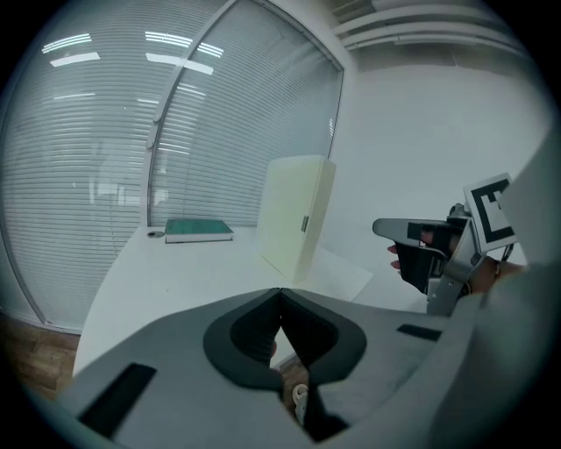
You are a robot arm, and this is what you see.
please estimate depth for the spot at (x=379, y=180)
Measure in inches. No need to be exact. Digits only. 31
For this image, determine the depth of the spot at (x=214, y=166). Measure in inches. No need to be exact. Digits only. 22
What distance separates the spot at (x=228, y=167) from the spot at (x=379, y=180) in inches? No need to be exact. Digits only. 39
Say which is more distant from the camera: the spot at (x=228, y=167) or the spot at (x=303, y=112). spot at (x=303, y=112)
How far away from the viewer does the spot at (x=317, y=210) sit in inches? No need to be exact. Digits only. 12
